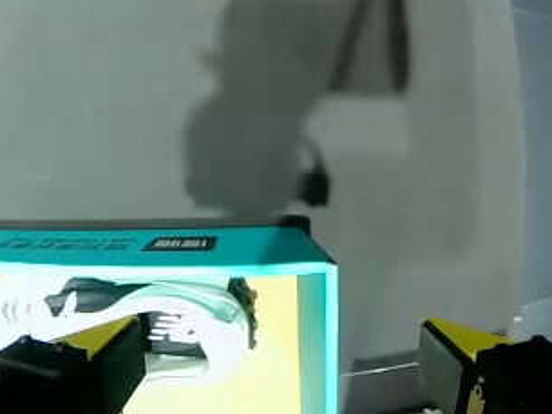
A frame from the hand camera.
I'm trying to tell which is farther from the camera, pixel x=58, y=24 or pixel x=484, y=145.
Options: pixel x=58, y=24 | pixel x=484, y=145
Answer:
pixel x=484, y=145
What's the depth to pixel x=438, y=268?
Options: 39.9 cm | 85.1 cm
Answer:
39.9 cm
Report the point-to-point distance between pixel x=504, y=205 and pixel x=438, y=268.
Options: 36.3 cm | 11.2 cm | 20.2 cm | 65.1 cm
Answer:
11.2 cm
Is the distance from the camera to pixel x=105, y=282 greater than the distance to pixel x=366, y=127?
Options: Yes | No
Answer:
No
Depth of pixel x=504, y=205 from the viewer?
Options: 71.8 cm | 39.7 cm
Answer:
39.7 cm
what depth is pixel x=33, y=194 at
Options: 35.6 cm | 16.5 cm
Answer:
35.6 cm
Taking depth into account, what's the distance between pixel x=366, y=127 and pixel x=58, y=24?
Options: 7.5 cm | 16.3 cm | 35.4 cm | 76.7 cm
Answer:
35.4 cm
